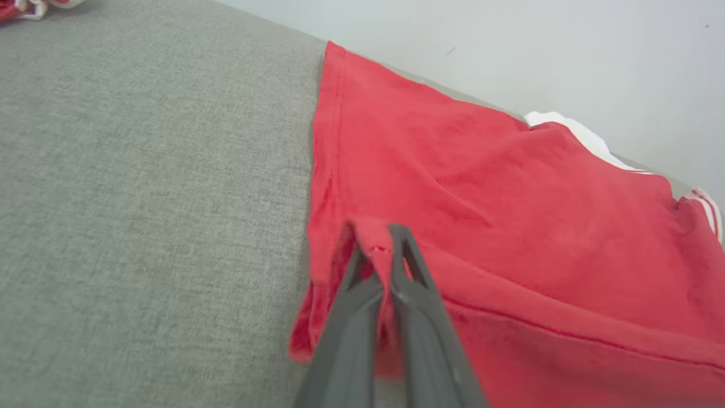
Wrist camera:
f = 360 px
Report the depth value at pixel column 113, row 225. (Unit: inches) 5.6
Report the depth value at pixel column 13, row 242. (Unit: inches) 4.9
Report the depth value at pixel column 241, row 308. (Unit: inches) 5.4
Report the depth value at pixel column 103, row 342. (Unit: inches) 4.5
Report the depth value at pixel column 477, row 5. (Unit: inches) 21.0
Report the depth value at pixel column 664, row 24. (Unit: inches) 22.0
